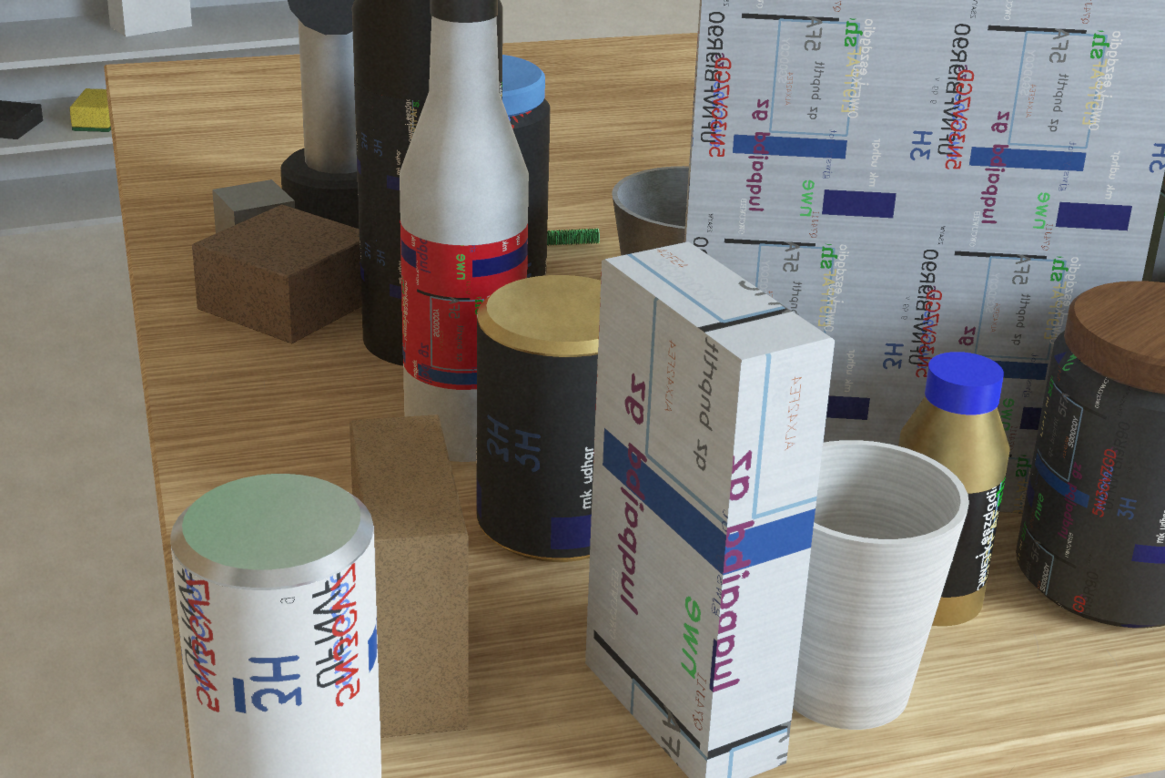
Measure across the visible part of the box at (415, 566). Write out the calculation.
Physical size ≈ 12.4 cm
Endpoints: (398, 417), (435, 731)
Size in pixels = √((435 − 398)² + (731 − 417)²) = 316 px
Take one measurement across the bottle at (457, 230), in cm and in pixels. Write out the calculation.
Physical size ≈ 5.8 cm
Endpoints: (400, 230), (527, 230)
Size in pixels = 527 − 400 = 127 px
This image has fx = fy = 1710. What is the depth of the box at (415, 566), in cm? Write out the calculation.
Depth = focal length × physical size ÷ size in pixels = 1710 × 12.4 ÷ 316 = 67.1 cm
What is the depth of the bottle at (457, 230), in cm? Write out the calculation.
Depth = focal length × physical size ÷ size in pixels = 1710 × 5.8 ÷ 127 = 78.1 cm
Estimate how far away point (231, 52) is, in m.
2.85
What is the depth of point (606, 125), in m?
1.26
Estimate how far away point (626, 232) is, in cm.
92.8
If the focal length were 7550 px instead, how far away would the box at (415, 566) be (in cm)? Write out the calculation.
Depth = focal length × physical size ÷ size in pixels = 7550 × 12.4 ÷ 316 = 296.3 cm
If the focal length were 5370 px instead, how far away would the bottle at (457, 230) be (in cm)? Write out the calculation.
Depth = focal length × physical size ÷ size in pixels = 5370 × 5.8 ÷ 127 = 245.2 cm
